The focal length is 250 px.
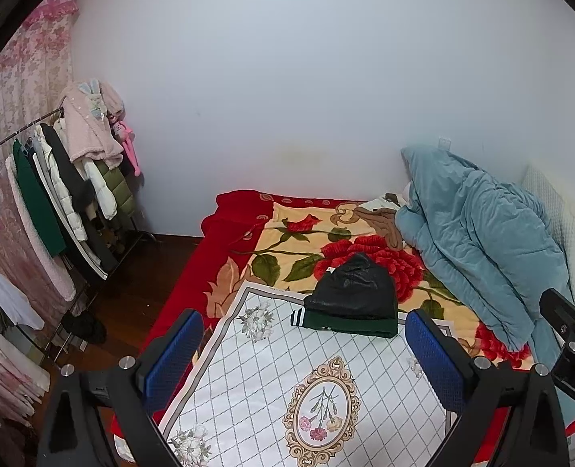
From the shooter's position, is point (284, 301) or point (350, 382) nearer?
point (350, 382)

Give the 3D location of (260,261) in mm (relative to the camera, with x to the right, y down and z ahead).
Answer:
(-117, 122, 1059)

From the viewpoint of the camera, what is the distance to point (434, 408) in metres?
0.49

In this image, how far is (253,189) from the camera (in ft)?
4.86

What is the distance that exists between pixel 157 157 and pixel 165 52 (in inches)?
27.63

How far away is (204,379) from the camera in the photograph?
64.5 centimetres

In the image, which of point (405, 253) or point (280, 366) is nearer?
point (280, 366)

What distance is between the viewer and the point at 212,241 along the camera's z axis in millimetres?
1155

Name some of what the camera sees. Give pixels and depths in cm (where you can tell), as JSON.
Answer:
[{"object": "folded dark green garment", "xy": [352, 324], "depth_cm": 73.3}, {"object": "white checked floral mat", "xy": [300, 371], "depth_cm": 66.3}, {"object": "clothes rack", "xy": [72, 190]}, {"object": "crumpled blue duvet", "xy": [473, 238], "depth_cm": 79.3}, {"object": "red floral blanket", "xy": [292, 238], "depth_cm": 116.7}, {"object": "folded black garment", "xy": [355, 288], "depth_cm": 78.7}]

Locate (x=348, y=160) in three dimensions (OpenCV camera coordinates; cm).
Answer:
(32.5, -39.5, 126.5)

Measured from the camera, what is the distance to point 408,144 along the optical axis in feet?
3.71

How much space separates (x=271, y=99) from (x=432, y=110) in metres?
0.83

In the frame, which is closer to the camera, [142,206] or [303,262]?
[303,262]

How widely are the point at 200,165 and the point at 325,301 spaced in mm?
1142

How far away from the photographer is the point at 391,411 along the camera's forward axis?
0.52 m

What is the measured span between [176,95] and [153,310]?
1.31m

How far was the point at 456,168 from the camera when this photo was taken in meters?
0.92

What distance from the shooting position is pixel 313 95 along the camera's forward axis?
42.77 inches
